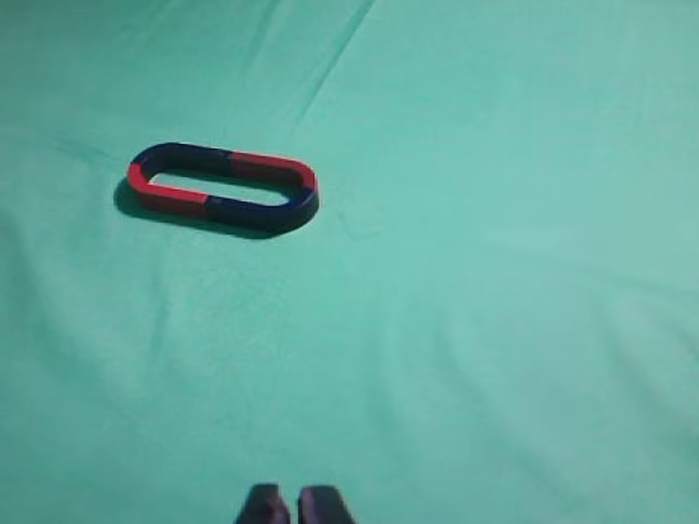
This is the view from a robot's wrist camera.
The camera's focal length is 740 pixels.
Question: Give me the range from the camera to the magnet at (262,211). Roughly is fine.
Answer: 21 inches

